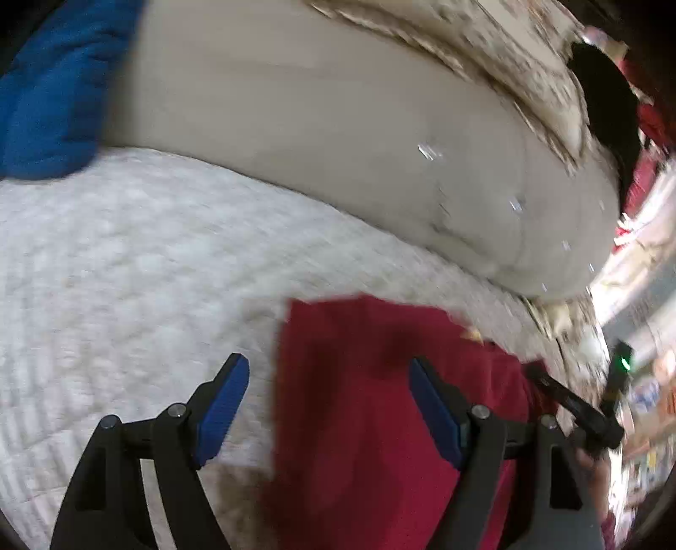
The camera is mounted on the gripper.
**How far into the scene is the red garment at pixel x=359, y=402, counting from the camera, in centimeters? Tell me briefly.**
The estimated depth of the red garment at pixel x=359, y=402 from the camera is 16.1 cm.

**camera to the white quilt at pixel x=126, y=262 distance pls
Measure in centimeters. Tell me briefly.**
The estimated depth of the white quilt at pixel x=126, y=262 from the camera is 17.3 cm.

**What's the depth of the spot at pixel x=243, y=483 in this frame, in centimeters? Tell me briefly.**
From the lens, the spot at pixel x=243, y=483 is about 12.7 cm away.

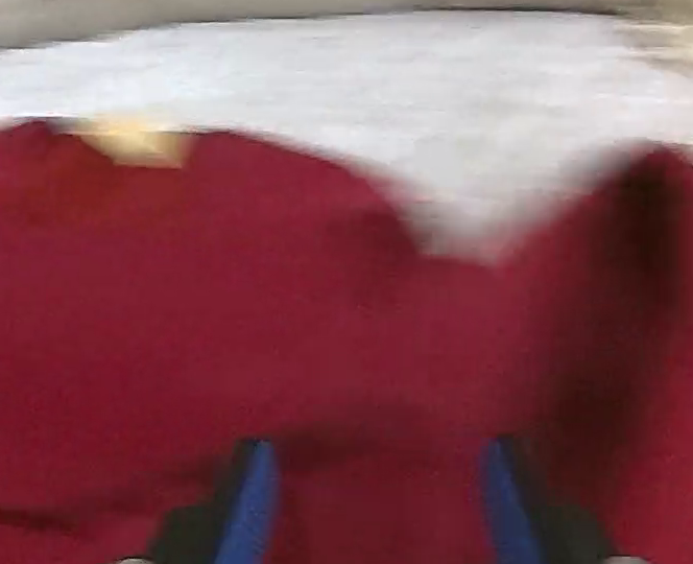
**How far into the scene is the spot at pixel x=80, y=41, counting from the camera, in centimeters? Tell me briefly.**
The estimated depth of the spot at pixel x=80, y=41 from the camera is 37.3 cm.

**camera to the spot at pixel x=470, y=284 distance pls
Measure in centimeters. Tell me briefly.**
The estimated depth of the spot at pixel x=470, y=284 from the camera is 18.2 cm.

**What's the depth of the spot at pixel x=180, y=93 in this frame, in centimeters? Tell me briefly.**
From the lens, the spot at pixel x=180, y=93 is about 31.0 cm away.

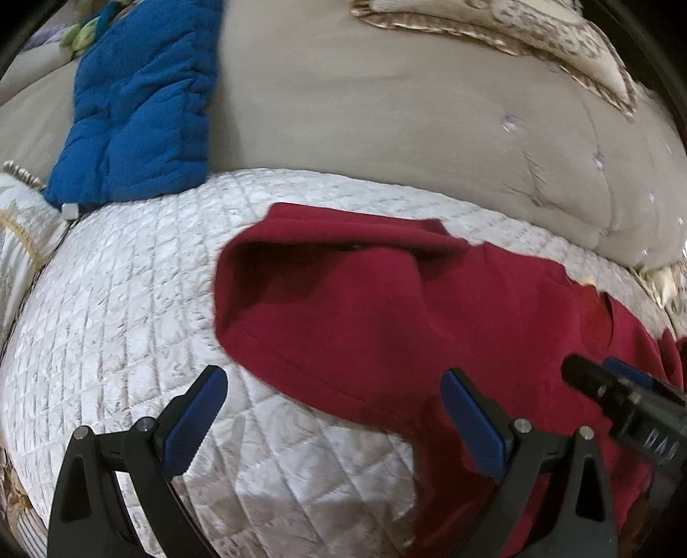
**How far into the scene is the quilted bed at pixel x=129, y=309, counting from the camera, in centimeters? Tell me briefly.**
The estimated depth of the quilted bed at pixel x=129, y=309 from the camera is 18.9 cm.

**camera to the sleeve at pixel x=326, y=301 distance pls
Measure in centimeters. Tell me briefly.**
The estimated depth of the sleeve at pixel x=326, y=301 from the camera is 16.7 cm.

**What's the depth of the spot at pixel x=435, y=308 in this frame, in centimeters? Tell me briefly.**
From the lens, the spot at pixel x=435, y=308 is about 17.0 cm away.

